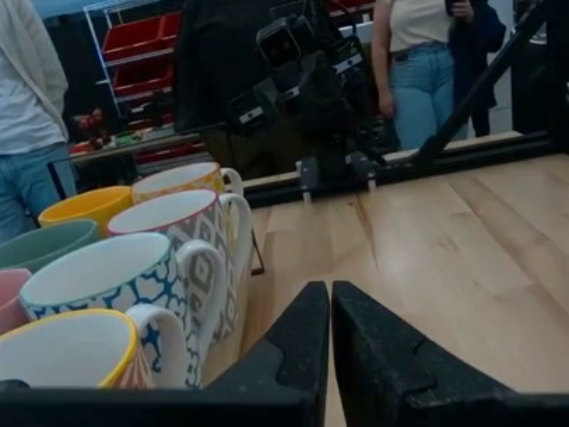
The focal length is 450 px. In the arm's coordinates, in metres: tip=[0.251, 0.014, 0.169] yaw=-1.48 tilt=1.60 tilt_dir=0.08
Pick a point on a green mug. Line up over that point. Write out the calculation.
Green mug: at (48, 238)
Going straight down, the gripper lands: below the picture
Offset right in the picture: about -0.230 m
Offset up in the picture: about 0.263 m
Picture right, in the arm's axes = (cos(yaw), sin(yaw)) = (cos(-1.48), sin(-1.48)) = (0.091, -0.996)
Picture up, in the arm's axes = (-sin(yaw), cos(yaw)) = (0.996, 0.091)
Move = offset right * picture right + offset up * picture up = -0.230 * (0.091, -0.996) + 0.263 * (0.996, 0.091) = (0.241, 0.253) m
New position = tip + move = (0.251, 0.014) + (0.241, 0.253) = (0.492, 0.267) m
Distance to move = sqrt(0.241^2 + 0.253^2) = 0.349 m
Lined up before moving (within 0.02 m)? 0.349 >= 0.02, so no
